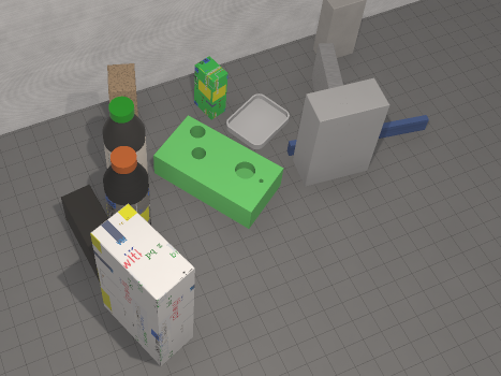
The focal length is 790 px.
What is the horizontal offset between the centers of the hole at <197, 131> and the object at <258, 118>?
9.7 cm

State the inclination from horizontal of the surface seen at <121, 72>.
0°

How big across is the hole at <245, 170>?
2.6 cm

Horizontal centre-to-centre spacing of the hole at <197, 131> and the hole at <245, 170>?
8.6 cm

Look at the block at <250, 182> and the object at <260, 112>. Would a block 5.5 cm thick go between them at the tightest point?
no

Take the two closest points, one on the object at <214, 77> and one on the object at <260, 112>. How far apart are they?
1.6 cm

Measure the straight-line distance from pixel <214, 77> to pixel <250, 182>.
15.0 cm

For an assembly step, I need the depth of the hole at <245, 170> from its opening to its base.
1.5 cm

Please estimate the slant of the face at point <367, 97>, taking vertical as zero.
90°

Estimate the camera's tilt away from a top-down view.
32°

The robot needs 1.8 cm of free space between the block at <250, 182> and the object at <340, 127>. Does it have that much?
yes

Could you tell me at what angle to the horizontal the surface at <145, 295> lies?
89°

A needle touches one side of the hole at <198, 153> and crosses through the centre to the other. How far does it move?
1.9 cm

